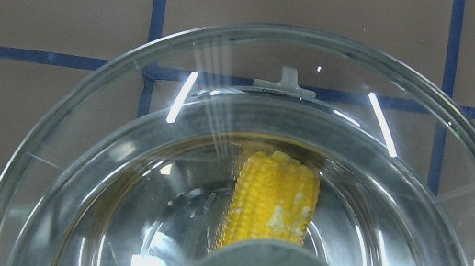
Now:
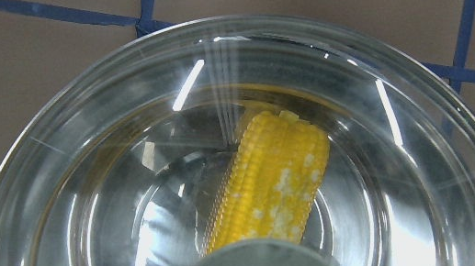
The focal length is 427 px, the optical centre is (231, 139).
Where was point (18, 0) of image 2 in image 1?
[35, 50]
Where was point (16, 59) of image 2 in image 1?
[32, 103]
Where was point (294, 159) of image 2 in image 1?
[287, 197]
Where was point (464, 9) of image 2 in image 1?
[449, 49]
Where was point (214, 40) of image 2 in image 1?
[211, 94]
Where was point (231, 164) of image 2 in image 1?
[230, 197]
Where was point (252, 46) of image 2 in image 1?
[244, 99]
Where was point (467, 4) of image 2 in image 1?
[451, 44]
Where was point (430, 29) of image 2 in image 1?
[417, 69]
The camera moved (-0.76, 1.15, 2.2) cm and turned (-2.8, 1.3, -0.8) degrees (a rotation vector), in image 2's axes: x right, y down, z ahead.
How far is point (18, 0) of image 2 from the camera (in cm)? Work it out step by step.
Same point in image 1: (35, 50)
Lens distortion: small
Without the rotation = (35, 50) rotated by (2.8, -1.3, 0.8) degrees = (22, 24)
Disparity in y = 24 - 0 = 24 px
Pixels from centre = 24 - 139 = -115 px
Depth = (focal length * move down - pixels from centre * move ahead) / disparity = (427 * 1.15 - (-115) * 2.2) / 24 = (491.05 - (-253)) / 24 = 744.05 / 24 = 31.0 cm
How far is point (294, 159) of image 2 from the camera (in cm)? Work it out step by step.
Same point in image 1: (287, 197)
Lens distortion: small
Without the rotation = (287, 197) rotated by (2.8, -1.3, 0.8) degrees = (276, 176)
Disparity in x = 276 - 294 = -18 px
Pixels from centre = 276 - 231 = 45 px
Depth = (focal length * move right - pixels from centre * move ahead) / disparity = (427 * (-0.76) - 45 * 2.2) / (-18) = (-324.52 - 99) / (-18) = -423.52 / (-18) = 23.5 cm
